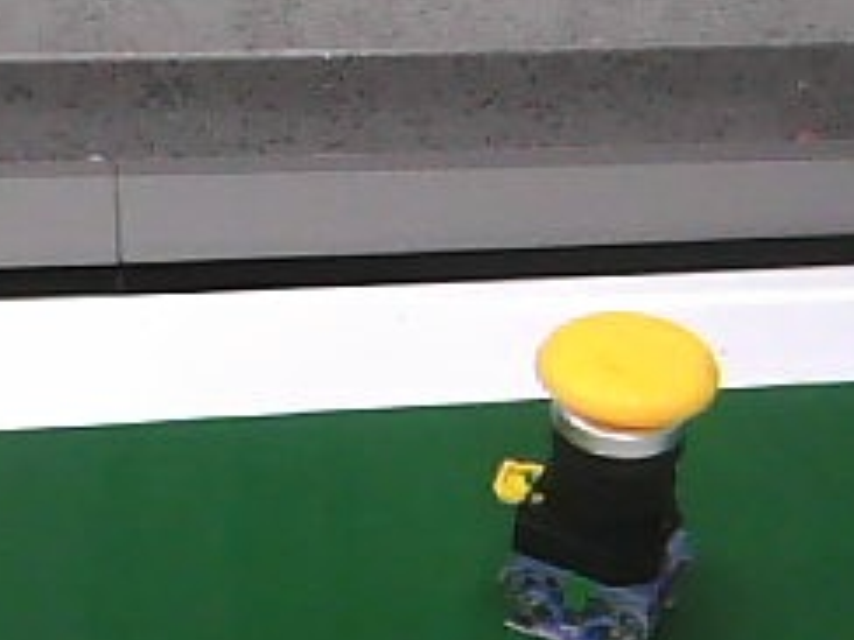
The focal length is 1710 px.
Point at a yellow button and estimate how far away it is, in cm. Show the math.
Position in the image: (635, 372)
Edge pixels: (540, 372), (719, 372)
Size in pixels = 719 − 540 = 179 px
Real size ≈ 3.7 cm
Depth = focal length × real size ÷ size in pixels = 1710 × 3.7 ÷ 179 = 35.3 cm
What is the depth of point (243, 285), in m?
0.648
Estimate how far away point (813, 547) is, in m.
0.423
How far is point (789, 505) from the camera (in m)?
0.436
